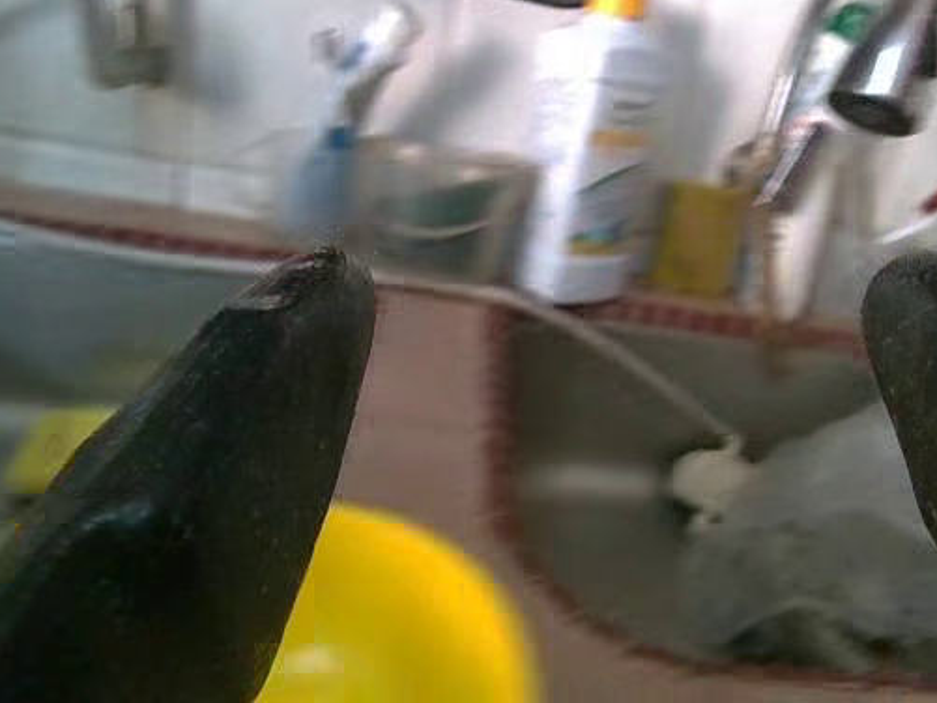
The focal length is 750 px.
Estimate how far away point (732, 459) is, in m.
0.592
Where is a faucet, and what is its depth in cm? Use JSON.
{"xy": [891, 30], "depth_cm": 38.4}
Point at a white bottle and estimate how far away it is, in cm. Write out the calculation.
Position in the image: (593, 161)
Opposite edges: (536, 136), (651, 147)
Size in the image = sqrt((651 - 536)^2 + (147 - 136)^2) = 116 px
Actual size: about 8.3 cm
Depth = focal length * actual size / size in the image = 750 * 8.3 / 116 = 53.7 cm
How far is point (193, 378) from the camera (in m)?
0.067
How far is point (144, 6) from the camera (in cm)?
52.3
